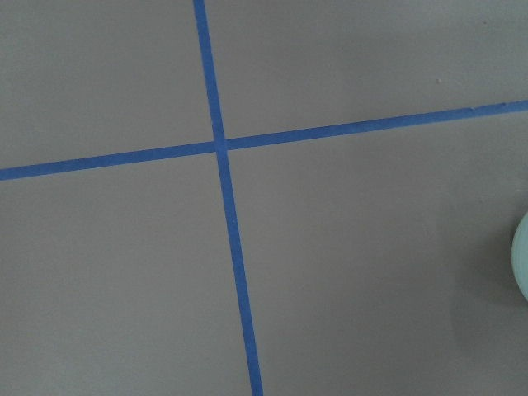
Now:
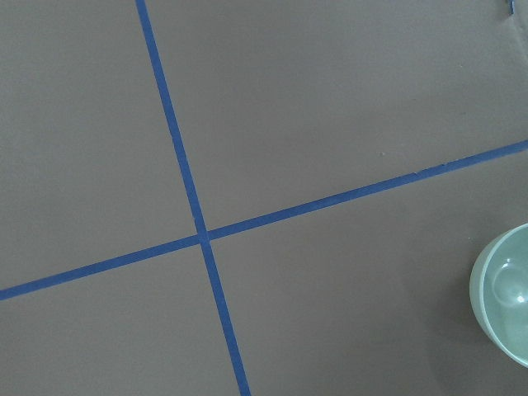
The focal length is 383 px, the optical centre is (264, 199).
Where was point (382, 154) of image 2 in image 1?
[438, 81]
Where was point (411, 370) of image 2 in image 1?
[427, 323]
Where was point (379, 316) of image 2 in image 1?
[404, 261]
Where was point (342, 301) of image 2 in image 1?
[366, 239]
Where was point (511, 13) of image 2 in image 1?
out of view
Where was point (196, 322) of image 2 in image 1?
[201, 238]
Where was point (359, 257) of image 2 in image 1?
[392, 194]
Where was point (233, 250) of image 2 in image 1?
[253, 165]
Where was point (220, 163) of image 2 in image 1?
[251, 62]
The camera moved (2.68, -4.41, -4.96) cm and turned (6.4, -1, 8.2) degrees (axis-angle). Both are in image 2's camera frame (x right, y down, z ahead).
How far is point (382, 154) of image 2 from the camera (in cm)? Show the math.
In image 1: (438, 81)
Lens distortion: small
Without the rotation = (438, 81) rotated by (-6.4, 1, -8.2) degrees = (425, 102)
Disparity in y = 102 − 154 = -52 px
Pixels from centre = 102 − 199 = -97 px
Depth = (focal length × move down − pixels from centre × move ahead) ÷ disparity = (383 × (-4.41) − (-97) × (-4.96)) ÷ (-52) = (-1689.03 − 481.12) ÷ (-52) = -2170.15 ÷ (-52) = 41.7 cm
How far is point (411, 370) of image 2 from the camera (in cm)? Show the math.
In image 1: (427, 323)
Lens distortion: small
Without the rotation = (427, 323) rotated by (-6.4, 1, -8.2) degrees = (462, 347)
Disparity in x = 462 − 411 = 51 px
Pixels from centre = 462 − 264 = 198 px
Depth = (focal length × move right − pixels from centre × move ahead) ÷ disparity = (383 × 2.68 − 198 × (-4.96)) ÷ 51 = (1026.44 − (-982.08)) ÷ 51 = 2008.52 ÷ 51 = 39.4 cm
